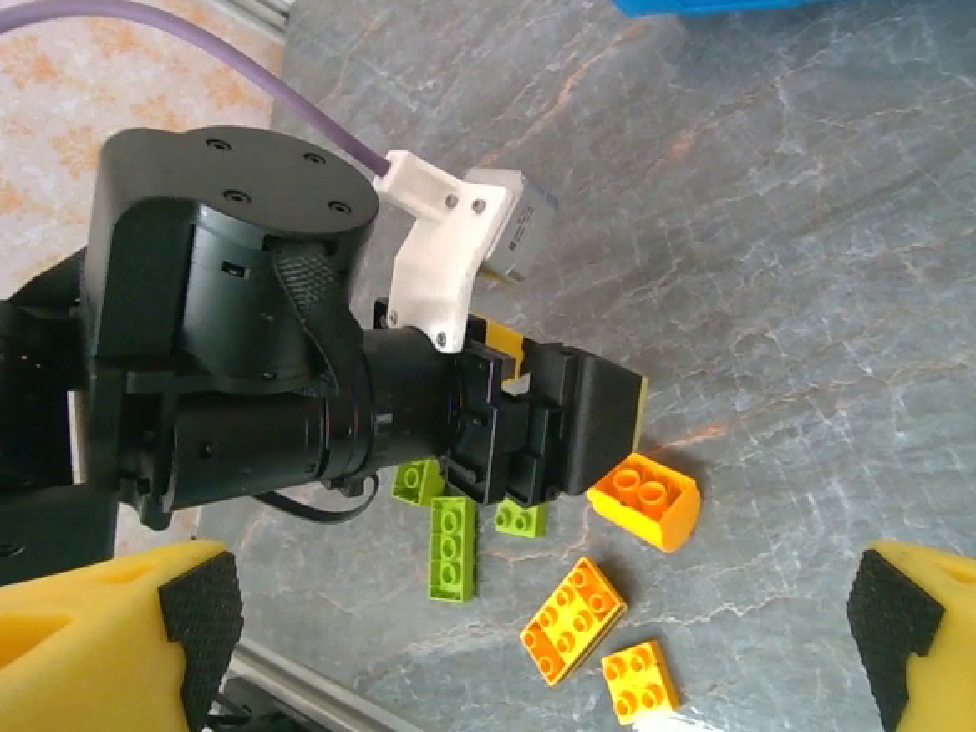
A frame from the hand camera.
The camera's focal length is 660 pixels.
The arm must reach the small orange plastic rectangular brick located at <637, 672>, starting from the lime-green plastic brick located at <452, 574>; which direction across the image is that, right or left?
right
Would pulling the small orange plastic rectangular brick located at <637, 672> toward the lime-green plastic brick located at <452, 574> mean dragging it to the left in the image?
yes
